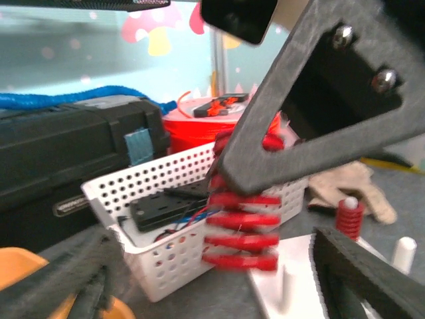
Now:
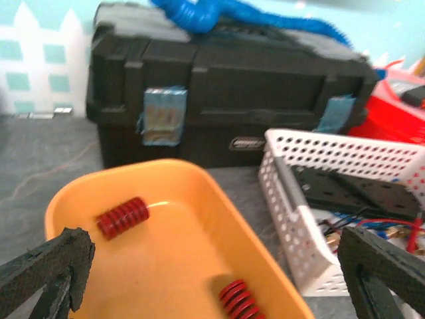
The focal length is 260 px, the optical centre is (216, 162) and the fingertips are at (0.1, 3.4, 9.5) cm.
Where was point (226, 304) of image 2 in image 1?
out of view
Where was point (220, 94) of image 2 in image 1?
[9, 173]
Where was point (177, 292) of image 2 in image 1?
out of view
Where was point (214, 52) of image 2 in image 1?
out of view
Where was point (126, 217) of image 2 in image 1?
out of view
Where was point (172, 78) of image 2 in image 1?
out of view
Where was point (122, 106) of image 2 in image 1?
out of view
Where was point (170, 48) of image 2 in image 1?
out of view
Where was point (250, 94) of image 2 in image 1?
[43, 161]
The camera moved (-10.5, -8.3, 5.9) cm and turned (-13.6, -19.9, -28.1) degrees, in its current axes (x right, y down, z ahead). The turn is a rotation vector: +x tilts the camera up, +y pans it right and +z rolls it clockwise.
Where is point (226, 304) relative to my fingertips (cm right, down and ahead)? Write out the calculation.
Match in image 1: out of view, so can't triangulate
Depth ~ 23.9 cm
Right of the camera = (x - centre x) * depth / focal length = (226 - 216) * 23.9 / 260 = 0.9 cm
Down from the camera = (y - centre y) * depth / focal length = (304 - 162) * 23.9 / 260 = 13.1 cm
From the fingertips = (right, down, depth) - fingertips = (0.9, 13.1, 23.9) - (0.1, 3.4, 9.5) = (0.8, 9.7, 14.4) cm
If I closed now, would that point be between the fingertips? no
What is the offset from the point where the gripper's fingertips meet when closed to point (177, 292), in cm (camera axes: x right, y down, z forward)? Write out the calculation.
Match in image 1: out of view, so can't triangulate
Depth ~ 25.6 cm
Right of the camera = (x - centre x) * depth / focal length = (177 - 216) * 25.6 / 260 = -3.8 cm
Down from the camera = (y - centre y) * depth / focal length = (292 - 162) * 25.6 / 260 = 12.8 cm
From the fingertips = (right, down, depth) - fingertips = (-3.8, 12.8, 25.6) - (0.1, 3.4, 9.5) = (-3.9, 9.4, 16.1) cm
If I closed now, would that point be between the fingertips? no
